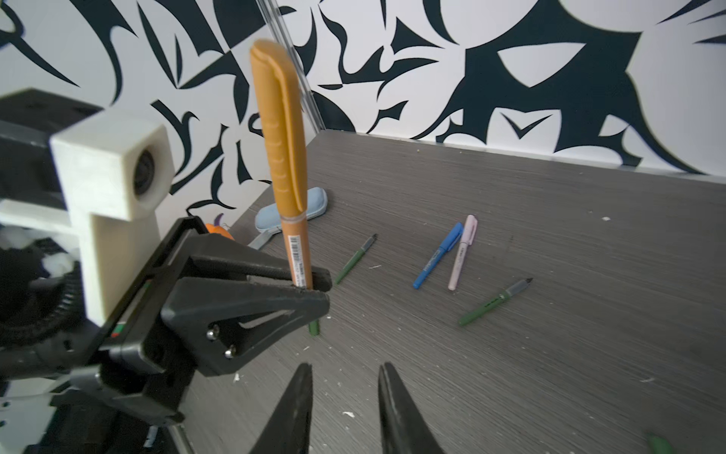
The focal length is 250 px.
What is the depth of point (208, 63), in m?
0.60
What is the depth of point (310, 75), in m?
0.75
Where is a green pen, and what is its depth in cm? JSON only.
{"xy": [523, 284], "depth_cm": 36.2}
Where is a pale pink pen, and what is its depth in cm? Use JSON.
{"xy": [470, 227], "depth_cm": 43.8}
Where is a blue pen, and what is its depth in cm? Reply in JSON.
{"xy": [447, 244], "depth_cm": 43.5}
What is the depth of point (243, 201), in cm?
76.5
